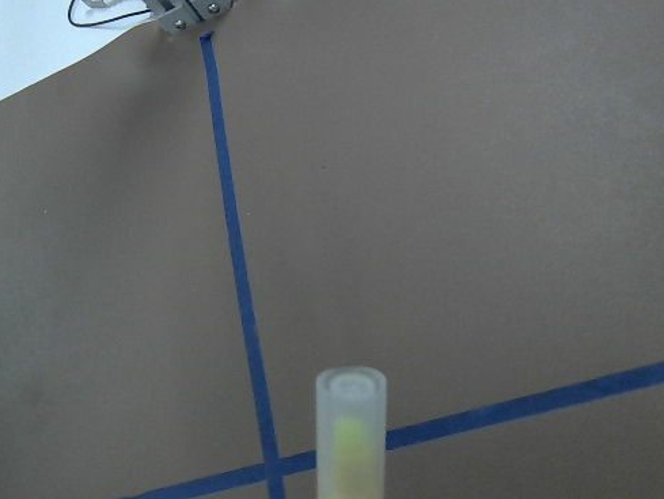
Query: Roughly how far is pixel (236, 363) from pixel (19, 186) in the actual scene?
Result: 28.8cm
Query: Range to pixel (19, 186)?
Result: 54.1cm
Query: Depth reading at pixel (505, 298)?
Result: 35.8cm
Query: Find the distance between pixel (93, 131) and the camera.
Result: 53.4cm
Query: Taking pixel (118, 307) as the reference, how far behind it is pixel (177, 59) in depth?
Result: 7.7cm
